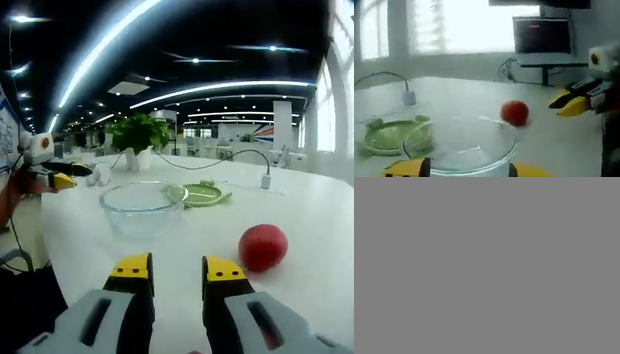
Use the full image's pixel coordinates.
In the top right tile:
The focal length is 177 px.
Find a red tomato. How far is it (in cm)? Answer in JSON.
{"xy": [513, 112], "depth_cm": 40.5}
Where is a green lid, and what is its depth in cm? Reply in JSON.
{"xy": [392, 135], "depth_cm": 37.6}
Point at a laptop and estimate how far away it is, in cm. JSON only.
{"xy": [540, 39], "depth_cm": 96.2}
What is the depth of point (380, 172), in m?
0.244
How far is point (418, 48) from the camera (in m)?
2.219
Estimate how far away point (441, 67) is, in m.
1.998
